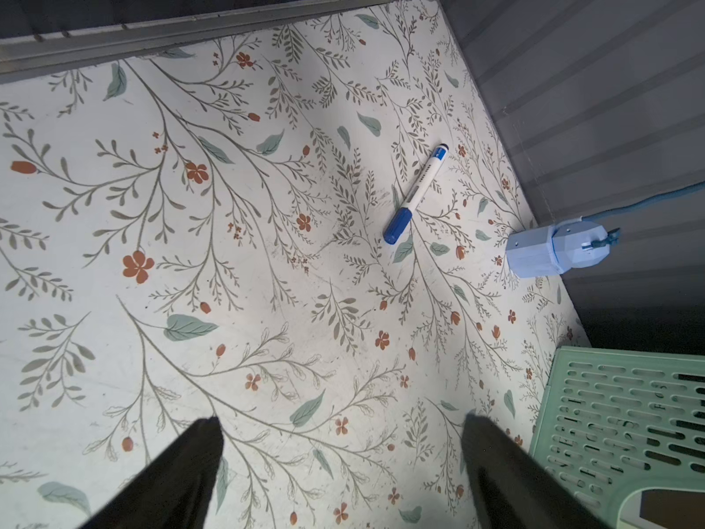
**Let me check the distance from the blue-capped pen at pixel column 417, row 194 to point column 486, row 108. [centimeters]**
26.7

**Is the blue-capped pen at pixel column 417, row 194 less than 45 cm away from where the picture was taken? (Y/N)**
Y.

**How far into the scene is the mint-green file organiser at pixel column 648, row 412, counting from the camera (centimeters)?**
33.1

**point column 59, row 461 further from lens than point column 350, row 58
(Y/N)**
N.

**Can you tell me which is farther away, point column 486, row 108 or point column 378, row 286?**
point column 486, row 108

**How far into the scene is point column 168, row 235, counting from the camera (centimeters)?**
20.2

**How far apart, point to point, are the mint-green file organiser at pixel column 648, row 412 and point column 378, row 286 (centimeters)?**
31.7

